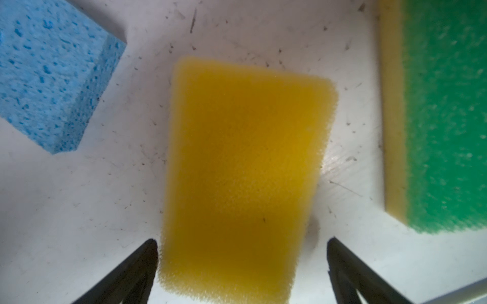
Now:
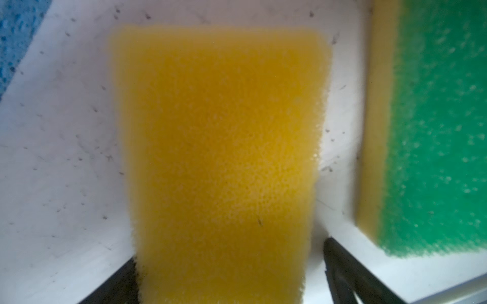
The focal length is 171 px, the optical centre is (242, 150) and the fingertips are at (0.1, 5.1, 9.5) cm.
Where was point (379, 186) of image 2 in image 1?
[402, 168]
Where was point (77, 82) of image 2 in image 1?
[141, 103]
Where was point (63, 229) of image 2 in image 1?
[129, 223]
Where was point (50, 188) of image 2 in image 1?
[120, 189]
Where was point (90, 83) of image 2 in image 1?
[151, 103]
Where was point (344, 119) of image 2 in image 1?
[363, 112]
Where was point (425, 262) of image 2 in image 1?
[463, 247]
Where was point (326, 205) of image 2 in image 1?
[354, 192]
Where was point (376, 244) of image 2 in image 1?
[405, 224]
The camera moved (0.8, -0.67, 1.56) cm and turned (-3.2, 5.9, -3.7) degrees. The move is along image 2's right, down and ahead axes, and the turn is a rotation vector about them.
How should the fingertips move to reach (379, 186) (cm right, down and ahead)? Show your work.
Match in image 1: (402, 168)
Lens distortion: small
With the camera's turn undone = (402, 168) rotated by (3.2, -5.9, 3.7) degrees = (370, 166)
Parallax in y = 166 − 186 = -20 px
Pixels from centre = 166 − 150 = 16 px
Depth = (focal length × move down − pixels from centre × move ahead) ÷ parallax = (171 × (-0.67) − 16 × 1.56) ÷ (-20) = (-114.57 − 24.96) ÷ (-20) = -139.53 ÷ (-20) = 7.0 cm
Right of the camera = (x − centre x) × depth ÷ focal length = (379 − 242) × 7.0 ÷ 171 = 5.6 cm
Down from the camera = (y − centre y) × depth ÷ focal length = (186 − 150) × 7.0 ÷ 171 = 1.5 cm
Offset = (right, down, depth) − fingertips = (5.6, 1.5, 7.0) − (0.1, 5.1, 9.5) = (5.5, -3.6, -2.5) cm
Between the fingers? no
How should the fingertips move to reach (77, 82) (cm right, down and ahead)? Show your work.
Match in image 1: (141, 103)
Lens distortion: small
With the camera's turn undone = (141, 103) rotated by (3.2, -5.9, 3.7) degrees = (117, 81)
Parallax in x = 117 − 77 = 40 px
Pixels from centre = 117 − 242 = -125 px
Depth = (focal length × move right − pixels from centre × move ahead) ÷ parallax = (171 × 0.8 − (-125) × 1.56) ÷ 40 = (136.8 − (-195)) ÷ 40 = 331.8 ÷ 40 = 8.3 cm
Right of the camera ≈ -8.0 cm
Down from the camera ≈ -3.1 cm
Offset = (right, down, depth) − fingertips = (-8.0, -3.1, 8.3) − (0.1, 5.1, 9.5) = (-8.1, -8.2, -1.2) cm
Between the fingers? no
